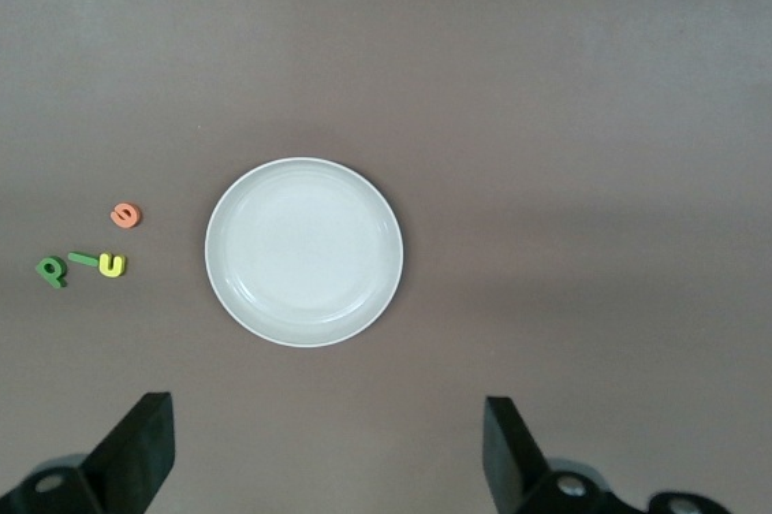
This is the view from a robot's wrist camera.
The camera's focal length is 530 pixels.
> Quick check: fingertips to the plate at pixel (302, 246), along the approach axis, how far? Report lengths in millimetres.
390 mm
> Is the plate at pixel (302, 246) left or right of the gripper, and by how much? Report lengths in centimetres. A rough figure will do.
left by 5 cm
